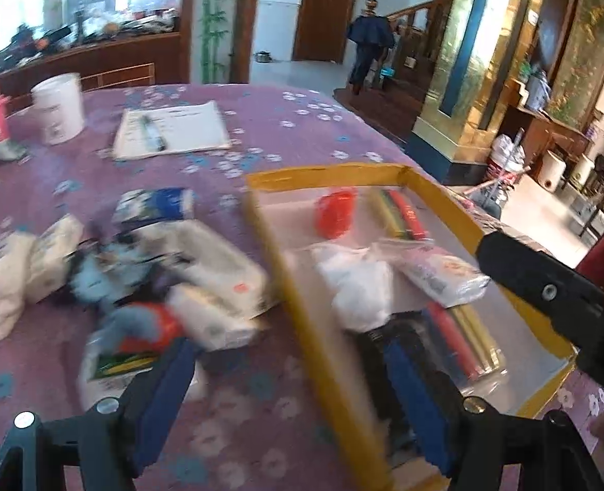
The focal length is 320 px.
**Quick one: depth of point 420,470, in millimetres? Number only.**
163

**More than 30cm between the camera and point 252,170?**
yep

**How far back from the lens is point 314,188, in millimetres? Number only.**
360

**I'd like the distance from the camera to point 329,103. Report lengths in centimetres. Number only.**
66.0

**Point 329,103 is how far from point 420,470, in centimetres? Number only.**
68.3

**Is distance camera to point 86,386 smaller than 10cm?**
nope

